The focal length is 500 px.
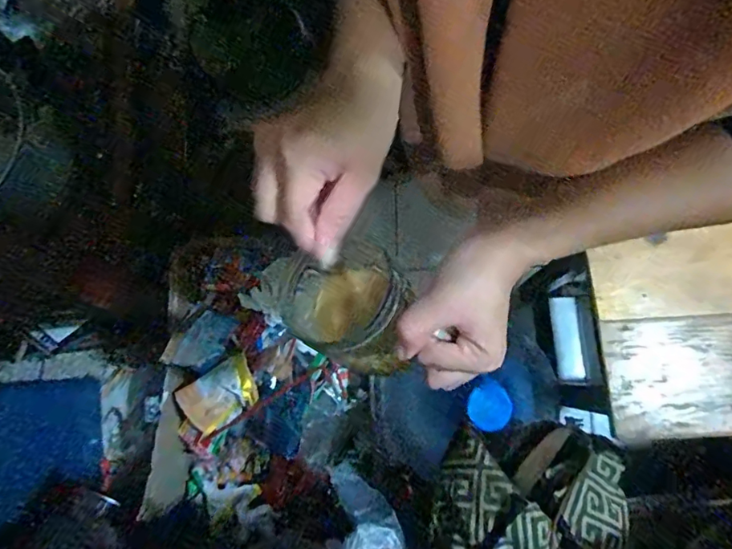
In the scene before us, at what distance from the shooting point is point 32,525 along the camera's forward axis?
98.7 cm

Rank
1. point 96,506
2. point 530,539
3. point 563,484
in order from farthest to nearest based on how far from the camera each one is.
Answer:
point 96,506, point 563,484, point 530,539

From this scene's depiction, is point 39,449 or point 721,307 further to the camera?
point 39,449

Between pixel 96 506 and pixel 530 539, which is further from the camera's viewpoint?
pixel 96 506

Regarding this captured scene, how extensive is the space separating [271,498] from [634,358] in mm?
610

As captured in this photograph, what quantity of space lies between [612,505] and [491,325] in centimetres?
40.8

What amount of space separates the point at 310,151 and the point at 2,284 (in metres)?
0.897

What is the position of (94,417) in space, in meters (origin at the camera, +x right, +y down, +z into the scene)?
(-0.572, 0.296, 1.116)

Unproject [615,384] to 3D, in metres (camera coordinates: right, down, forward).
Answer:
(0.303, 0.131, 0.610)

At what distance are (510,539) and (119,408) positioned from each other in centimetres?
91.1

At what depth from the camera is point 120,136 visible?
87.7cm

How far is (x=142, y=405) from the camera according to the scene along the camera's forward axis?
3.752ft

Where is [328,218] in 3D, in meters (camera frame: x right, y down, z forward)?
(-0.020, -0.032, 0.278)

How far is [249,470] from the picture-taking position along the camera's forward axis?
35.37 inches

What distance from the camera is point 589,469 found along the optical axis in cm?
58.8

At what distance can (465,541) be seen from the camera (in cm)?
54.4

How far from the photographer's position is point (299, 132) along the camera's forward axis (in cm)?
25.1

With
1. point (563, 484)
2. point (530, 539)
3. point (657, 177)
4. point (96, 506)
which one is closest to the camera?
point (657, 177)

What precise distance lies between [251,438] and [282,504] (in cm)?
11.9

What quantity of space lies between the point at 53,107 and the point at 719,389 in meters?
1.054

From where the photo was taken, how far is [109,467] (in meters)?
1.081

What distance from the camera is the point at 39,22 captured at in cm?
79.4
